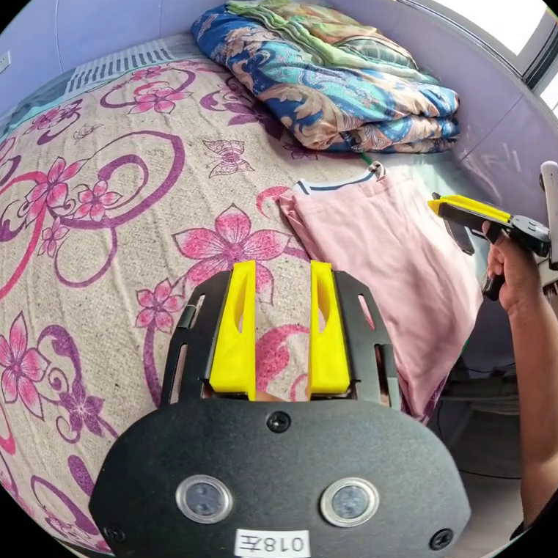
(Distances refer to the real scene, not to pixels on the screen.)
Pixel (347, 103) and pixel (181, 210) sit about 37.6 centimeters from each other.
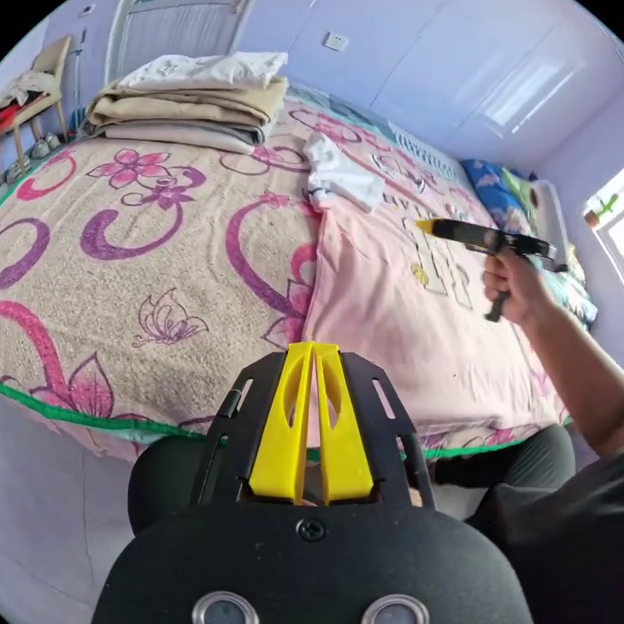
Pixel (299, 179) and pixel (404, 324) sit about 37.0 centimeters from each other.
